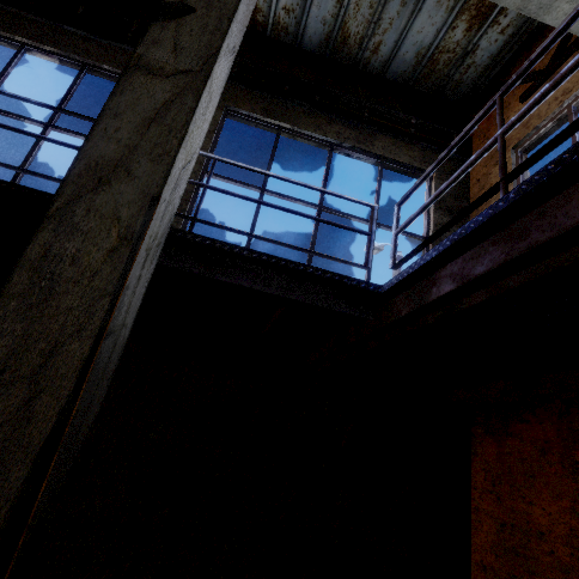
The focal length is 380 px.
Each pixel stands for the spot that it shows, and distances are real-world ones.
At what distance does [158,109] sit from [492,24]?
6362 mm

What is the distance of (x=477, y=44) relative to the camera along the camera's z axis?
617cm

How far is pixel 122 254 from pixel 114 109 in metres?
0.88

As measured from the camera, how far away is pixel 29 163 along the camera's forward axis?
16.8ft

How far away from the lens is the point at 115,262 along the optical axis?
181cm

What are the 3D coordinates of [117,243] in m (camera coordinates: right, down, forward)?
(-0.83, -0.23, 1.84)

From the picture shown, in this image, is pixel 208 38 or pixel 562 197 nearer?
pixel 562 197

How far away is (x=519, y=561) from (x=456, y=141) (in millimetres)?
4306

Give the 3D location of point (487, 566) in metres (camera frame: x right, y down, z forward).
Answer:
(2.20, 3.05, 4.48)

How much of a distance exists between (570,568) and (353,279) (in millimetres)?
3376

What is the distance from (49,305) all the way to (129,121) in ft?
3.54

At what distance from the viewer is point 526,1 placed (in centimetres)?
401

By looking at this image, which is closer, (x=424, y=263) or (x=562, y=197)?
(x=562, y=197)

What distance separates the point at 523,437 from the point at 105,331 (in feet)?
14.9

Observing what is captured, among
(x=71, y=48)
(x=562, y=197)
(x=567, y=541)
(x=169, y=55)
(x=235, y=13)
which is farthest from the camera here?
(x=71, y=48)

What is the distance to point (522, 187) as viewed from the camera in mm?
1521

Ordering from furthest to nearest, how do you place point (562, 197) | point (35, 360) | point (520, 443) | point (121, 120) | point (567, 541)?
1. point (520, 443)
2. point (567, 541)
3. point (121, 120)
4. point (35, 360)
5. point (562, 197)

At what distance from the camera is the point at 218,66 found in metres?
2.44

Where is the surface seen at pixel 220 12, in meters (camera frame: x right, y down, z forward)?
(-0.47, -1.89, 2.47)

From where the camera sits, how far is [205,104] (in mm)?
2380

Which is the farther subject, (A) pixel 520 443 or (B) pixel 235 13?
(A) pixel 520 443

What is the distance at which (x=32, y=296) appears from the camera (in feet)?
5.55

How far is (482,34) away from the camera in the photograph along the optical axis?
600cm
